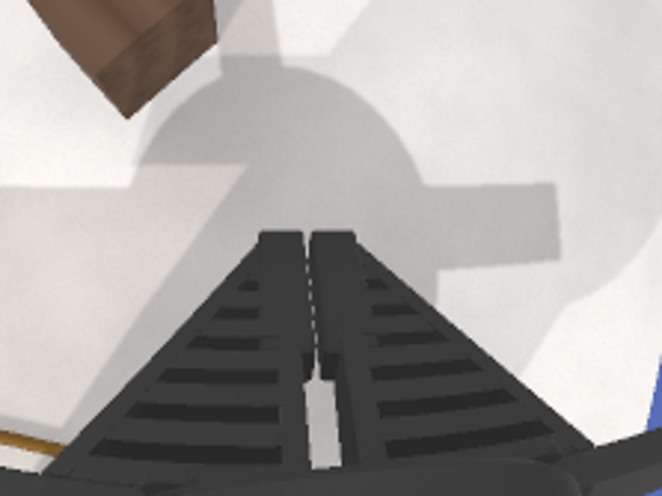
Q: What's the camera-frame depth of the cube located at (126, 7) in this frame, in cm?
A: 8.6 centimetres
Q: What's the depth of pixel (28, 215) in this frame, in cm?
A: 10.8 centimetres
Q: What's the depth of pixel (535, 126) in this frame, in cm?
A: 12.9 centimetres
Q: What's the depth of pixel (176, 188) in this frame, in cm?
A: 11.4 centimetres
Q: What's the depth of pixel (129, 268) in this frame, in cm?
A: 11.1 centimetres
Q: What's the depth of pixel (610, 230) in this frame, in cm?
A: 13.1 centimetres
